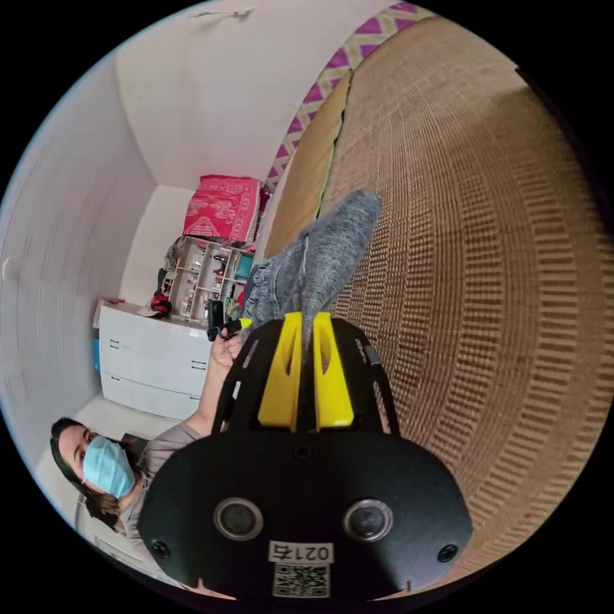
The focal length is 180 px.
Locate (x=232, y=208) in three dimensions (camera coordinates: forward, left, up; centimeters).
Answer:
(293.1, 142.5, 203.2)

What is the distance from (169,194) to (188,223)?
1.22 meters

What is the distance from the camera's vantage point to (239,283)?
365.1 centimetres

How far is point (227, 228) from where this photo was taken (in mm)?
3011

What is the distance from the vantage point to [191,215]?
9.254 ft

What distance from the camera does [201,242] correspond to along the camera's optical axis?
3.28 m

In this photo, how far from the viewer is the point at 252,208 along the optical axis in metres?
2.99

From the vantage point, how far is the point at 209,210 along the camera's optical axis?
9.396 feet

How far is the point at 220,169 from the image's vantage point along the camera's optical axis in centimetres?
254.4

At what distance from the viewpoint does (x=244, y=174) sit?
272.3 cm

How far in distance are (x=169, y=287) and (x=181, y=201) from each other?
193.1cm

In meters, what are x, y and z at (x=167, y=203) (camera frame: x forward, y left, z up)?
(2.860, 3.109, 2.479)

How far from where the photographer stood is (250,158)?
232.4 cm

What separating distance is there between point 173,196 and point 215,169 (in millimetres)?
1283

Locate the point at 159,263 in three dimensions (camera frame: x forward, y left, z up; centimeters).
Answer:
(310.4, 322.5, 115.2)

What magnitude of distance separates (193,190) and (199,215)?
1.04m

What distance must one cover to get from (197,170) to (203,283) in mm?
2384
